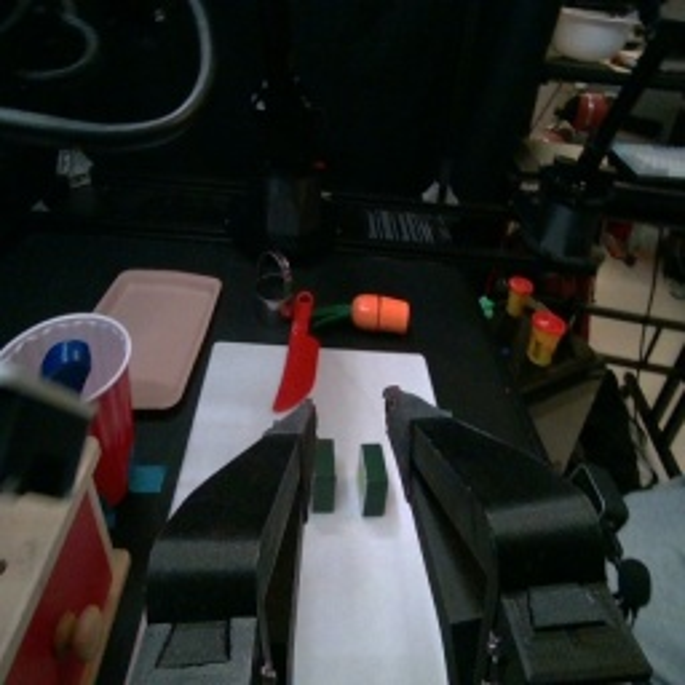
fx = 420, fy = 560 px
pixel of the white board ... <335, 579>
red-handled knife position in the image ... <301, 362>
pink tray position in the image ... <159, 322>
